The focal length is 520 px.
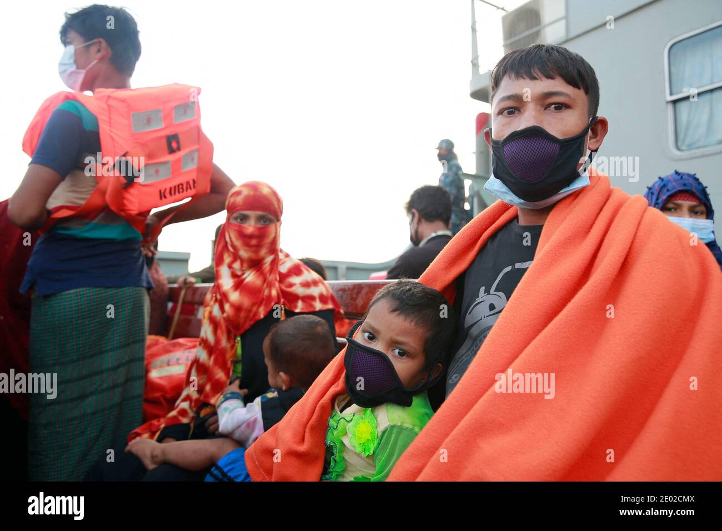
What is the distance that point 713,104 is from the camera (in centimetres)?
461

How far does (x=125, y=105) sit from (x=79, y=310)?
987 mm

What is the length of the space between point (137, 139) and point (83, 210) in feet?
1.34

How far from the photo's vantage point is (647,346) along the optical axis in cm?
101

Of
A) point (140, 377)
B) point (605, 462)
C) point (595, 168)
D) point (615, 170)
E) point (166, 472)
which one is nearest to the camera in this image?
point (605, 462)

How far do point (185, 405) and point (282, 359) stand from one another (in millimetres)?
752

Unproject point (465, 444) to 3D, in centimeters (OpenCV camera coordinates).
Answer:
(21, 36, 105)

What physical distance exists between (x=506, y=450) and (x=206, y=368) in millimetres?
2099

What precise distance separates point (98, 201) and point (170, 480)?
1272mm

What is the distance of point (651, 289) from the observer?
41.3 inches

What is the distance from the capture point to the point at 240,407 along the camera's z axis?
7.70 feet

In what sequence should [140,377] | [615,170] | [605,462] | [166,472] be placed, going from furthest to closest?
[615,170], [140,377], [166,472], [605,462]

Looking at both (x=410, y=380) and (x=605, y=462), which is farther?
(x=410, y=380)

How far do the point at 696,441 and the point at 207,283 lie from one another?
16.0 feet

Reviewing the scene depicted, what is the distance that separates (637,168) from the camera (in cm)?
532

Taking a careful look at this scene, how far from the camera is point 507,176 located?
1367 mm

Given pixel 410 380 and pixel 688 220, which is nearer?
pixel 410 380

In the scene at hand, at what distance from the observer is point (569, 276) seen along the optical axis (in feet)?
3.78

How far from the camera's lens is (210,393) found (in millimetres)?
2646

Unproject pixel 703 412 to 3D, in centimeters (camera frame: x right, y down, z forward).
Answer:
(64, 28, 97)

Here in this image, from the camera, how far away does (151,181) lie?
2.46m

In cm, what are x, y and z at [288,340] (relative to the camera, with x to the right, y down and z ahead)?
(-32, 33, 228)

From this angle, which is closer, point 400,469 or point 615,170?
point 400,469
